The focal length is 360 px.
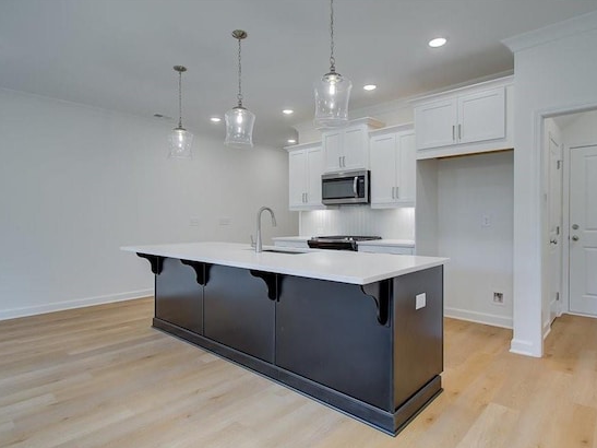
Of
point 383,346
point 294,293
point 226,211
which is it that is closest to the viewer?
point 383,346

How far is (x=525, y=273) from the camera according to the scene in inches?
119

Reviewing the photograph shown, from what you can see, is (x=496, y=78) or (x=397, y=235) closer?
(x=496, y=78)

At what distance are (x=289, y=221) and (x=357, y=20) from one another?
5.22 meters

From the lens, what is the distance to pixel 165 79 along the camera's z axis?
154 inches

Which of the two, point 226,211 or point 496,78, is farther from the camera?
point 226,211

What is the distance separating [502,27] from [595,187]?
2.41 meters

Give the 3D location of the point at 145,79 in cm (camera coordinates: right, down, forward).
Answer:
(-161, -153, 392)

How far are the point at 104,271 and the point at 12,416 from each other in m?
3.03

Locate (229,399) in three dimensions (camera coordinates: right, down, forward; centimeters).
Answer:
(-44, 113, 236)

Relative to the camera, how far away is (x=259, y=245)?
305cm

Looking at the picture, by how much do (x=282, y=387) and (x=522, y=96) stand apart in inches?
119

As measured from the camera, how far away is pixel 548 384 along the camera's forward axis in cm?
244

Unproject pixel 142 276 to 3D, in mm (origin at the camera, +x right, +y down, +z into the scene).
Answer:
(-2280, 776, 5411)

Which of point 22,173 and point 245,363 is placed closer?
point 245,363

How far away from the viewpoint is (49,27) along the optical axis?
9.51 feet

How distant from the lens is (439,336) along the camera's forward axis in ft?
7.96

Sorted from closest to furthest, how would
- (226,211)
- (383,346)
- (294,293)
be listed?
(383,346)
(294,293)
(226,211)

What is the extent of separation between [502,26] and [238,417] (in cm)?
334

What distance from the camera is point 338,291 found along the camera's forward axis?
2.22 metres

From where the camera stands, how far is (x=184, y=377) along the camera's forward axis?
8.83ft

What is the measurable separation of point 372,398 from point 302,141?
443 cm

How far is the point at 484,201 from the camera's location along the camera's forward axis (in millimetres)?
3880
